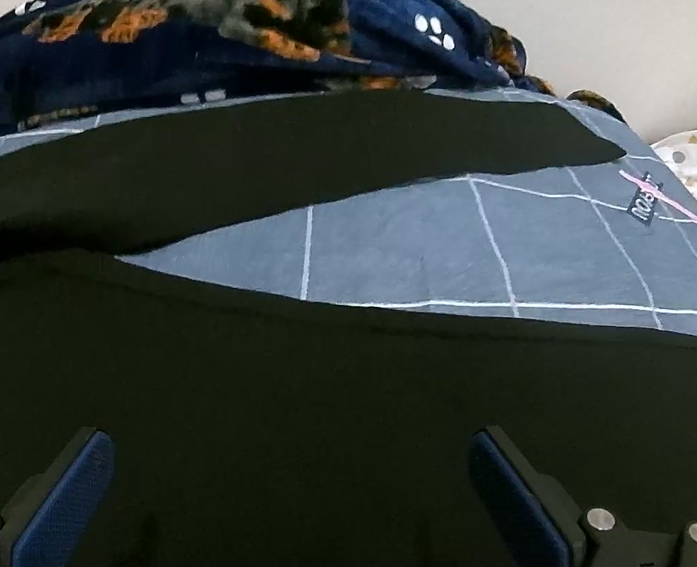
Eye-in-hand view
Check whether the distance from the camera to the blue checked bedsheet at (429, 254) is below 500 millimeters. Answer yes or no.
Yes.
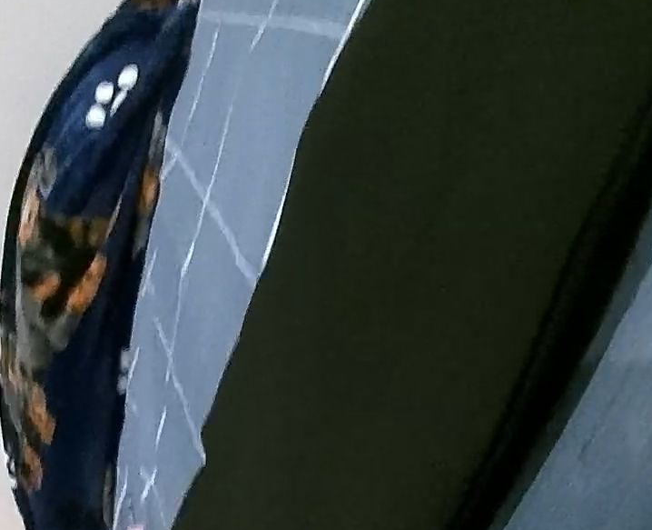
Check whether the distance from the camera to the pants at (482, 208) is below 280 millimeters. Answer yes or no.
Yes.
